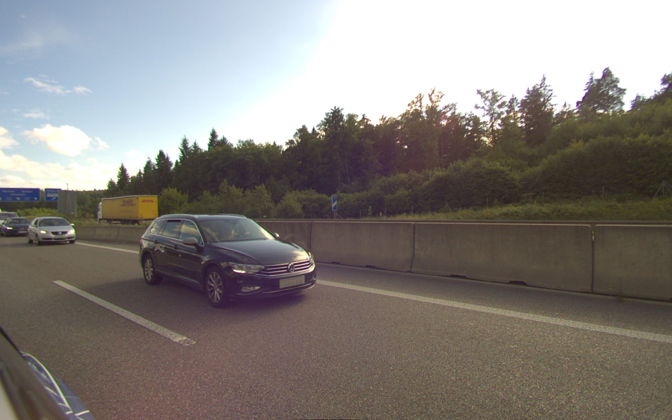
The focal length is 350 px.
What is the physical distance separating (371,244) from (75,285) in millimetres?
6820

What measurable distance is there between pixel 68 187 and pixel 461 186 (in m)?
37.1

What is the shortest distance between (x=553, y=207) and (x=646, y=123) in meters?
30.6

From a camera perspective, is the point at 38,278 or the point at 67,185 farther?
the point at 67,185

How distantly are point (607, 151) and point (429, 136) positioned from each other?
161ft

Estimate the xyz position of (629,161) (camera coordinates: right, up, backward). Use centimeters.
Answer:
(2405, 370, -2813)

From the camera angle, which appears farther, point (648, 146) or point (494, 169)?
point (494, 169)

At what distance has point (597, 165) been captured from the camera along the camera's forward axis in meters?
29.5

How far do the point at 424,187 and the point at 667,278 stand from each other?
118ft

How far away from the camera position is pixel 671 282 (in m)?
5.52

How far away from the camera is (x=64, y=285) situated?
24.8 ft

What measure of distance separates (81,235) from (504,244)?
26696 millimetres

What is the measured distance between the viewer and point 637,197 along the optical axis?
90.9 ft

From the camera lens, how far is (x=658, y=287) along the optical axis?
560cm

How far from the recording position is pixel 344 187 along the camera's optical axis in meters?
77.9

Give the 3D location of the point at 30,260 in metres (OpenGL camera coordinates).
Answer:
(-10.46, -1.77, -12.17)

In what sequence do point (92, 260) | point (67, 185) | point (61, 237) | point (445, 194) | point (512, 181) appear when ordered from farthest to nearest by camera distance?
point (445, 194) > point (512, 181) > point (67, 185) > point (61, 237) > point (92, 260)

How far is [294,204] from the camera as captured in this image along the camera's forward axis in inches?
1727

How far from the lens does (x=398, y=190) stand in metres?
45.7

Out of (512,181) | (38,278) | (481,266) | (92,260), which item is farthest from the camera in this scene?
(512,181)

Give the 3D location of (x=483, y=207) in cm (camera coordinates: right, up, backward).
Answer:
(1527, 14, -3486)

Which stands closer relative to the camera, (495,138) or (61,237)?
(61,237)

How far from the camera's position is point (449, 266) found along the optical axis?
7.74 metres
